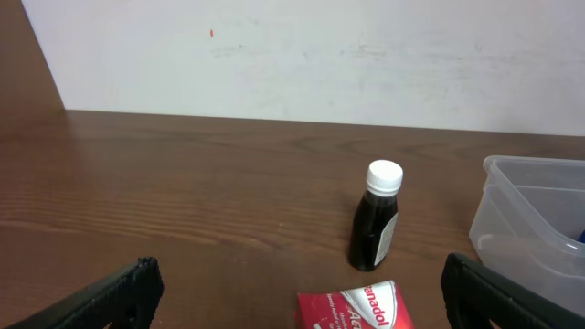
Operator: If a left-to-right scan line sweeps across the photo, does it pass the gripper after or before the white cap at 385,177?
Robot: before
Operator: Does dragging the white cap at 385,177 rightward take it away from the middle of the image?
Robot: yes
